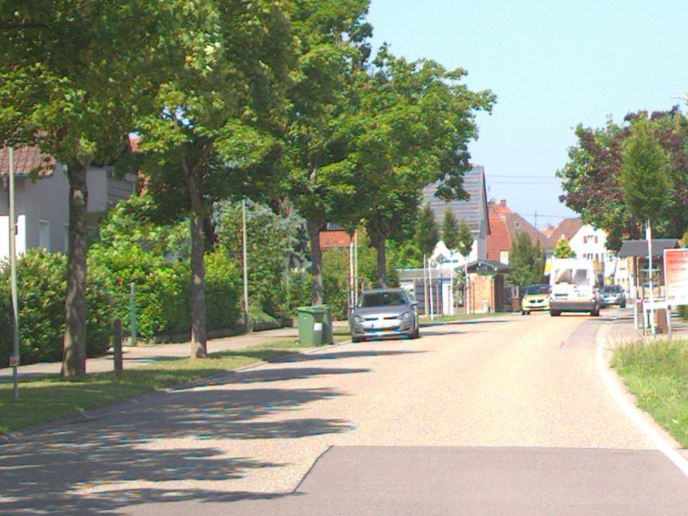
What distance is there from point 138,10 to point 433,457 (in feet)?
30.4

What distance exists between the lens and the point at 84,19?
30889 millimetres

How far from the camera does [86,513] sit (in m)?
18.2

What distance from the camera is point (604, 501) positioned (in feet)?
61.2

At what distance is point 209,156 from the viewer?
56089 millimetres

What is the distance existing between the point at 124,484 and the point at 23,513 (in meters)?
2.22

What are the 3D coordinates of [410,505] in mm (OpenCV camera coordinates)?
(438, 1622, 18260)

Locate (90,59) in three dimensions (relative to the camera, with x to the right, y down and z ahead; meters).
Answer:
(-2.94, -2.29, 32.58)

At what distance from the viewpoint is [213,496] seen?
1954 centimetres

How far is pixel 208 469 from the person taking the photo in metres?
22.3

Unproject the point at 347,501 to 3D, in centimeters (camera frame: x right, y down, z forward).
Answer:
(2, 163, 1874)

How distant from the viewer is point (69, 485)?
20.7m

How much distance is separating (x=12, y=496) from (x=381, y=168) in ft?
193

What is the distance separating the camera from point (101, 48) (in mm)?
33052

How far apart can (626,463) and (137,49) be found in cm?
1212

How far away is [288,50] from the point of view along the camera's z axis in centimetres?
4388
